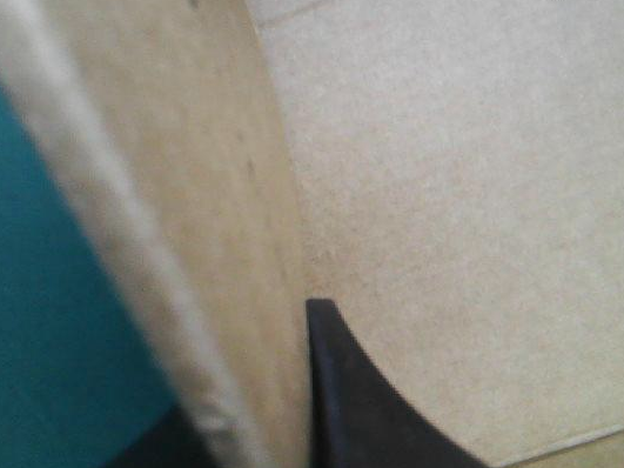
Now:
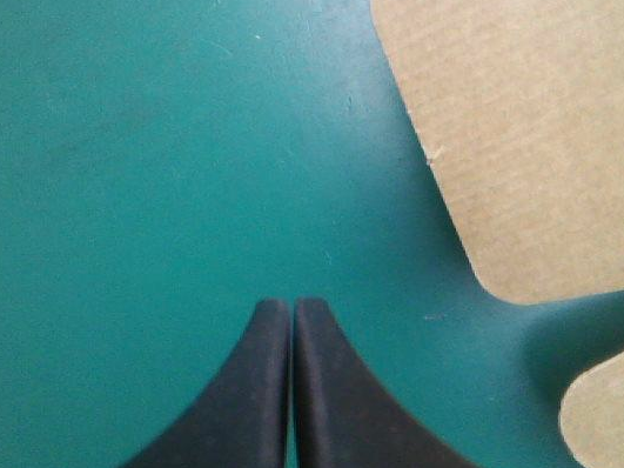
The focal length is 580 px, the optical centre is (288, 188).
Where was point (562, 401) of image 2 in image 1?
out of view
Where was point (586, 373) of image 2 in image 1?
out of view
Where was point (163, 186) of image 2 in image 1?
out of view
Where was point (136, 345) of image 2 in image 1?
out of view
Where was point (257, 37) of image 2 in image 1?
out of view
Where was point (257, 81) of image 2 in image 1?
out of view
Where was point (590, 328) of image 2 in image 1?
out of view
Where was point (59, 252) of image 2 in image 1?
out of view
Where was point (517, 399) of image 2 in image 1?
out of view
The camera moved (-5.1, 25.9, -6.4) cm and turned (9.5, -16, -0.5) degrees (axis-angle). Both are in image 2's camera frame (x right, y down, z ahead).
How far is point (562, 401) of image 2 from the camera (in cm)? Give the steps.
In image 1: out of view, so can't triangulate
Depth ≈ 23.5 cm
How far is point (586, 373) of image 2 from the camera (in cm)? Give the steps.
In image 1: out of view, so can't triangulate
Depth ≈ 23.3 cm
